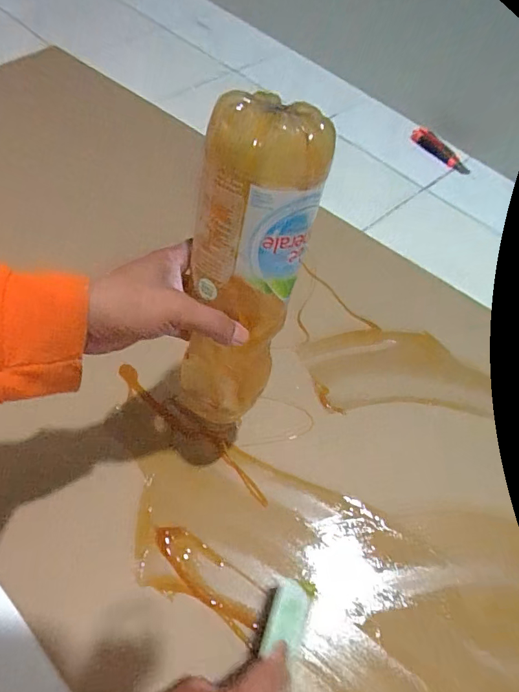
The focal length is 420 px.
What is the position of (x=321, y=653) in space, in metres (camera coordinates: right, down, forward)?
(0.066, 0.326, 0.450)

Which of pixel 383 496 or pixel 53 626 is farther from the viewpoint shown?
pixel 383 496

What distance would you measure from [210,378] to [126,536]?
24.9 centimetres

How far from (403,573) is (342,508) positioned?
0.096 m

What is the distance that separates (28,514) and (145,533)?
5.56 inches

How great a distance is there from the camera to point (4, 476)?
1.703 ft

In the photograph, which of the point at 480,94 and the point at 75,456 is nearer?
the point at 75,456

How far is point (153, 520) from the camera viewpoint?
1.681 ft

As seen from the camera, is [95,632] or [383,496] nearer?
[95,632]

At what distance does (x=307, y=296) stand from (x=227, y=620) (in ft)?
1.489

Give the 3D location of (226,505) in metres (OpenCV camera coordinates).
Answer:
(-0.040, 0.196, 0.520)

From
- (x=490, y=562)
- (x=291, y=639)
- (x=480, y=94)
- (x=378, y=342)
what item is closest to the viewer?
(x=291, y=639)

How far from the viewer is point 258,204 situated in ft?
0.871

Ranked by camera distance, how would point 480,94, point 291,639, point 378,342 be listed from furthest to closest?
point 480,94 > point 378,342 > point 291,639

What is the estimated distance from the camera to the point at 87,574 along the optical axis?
0.479 metres

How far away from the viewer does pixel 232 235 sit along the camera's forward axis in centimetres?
28.7

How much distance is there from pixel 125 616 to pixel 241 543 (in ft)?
0.471

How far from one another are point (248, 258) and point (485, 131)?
1074mm

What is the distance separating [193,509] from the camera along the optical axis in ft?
1.699

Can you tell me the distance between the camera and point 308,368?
0.625m

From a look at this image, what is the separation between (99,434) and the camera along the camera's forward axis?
56.8cm

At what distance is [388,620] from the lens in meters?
0.469

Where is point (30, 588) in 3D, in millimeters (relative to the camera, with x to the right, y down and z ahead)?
(-252, 266, 465)
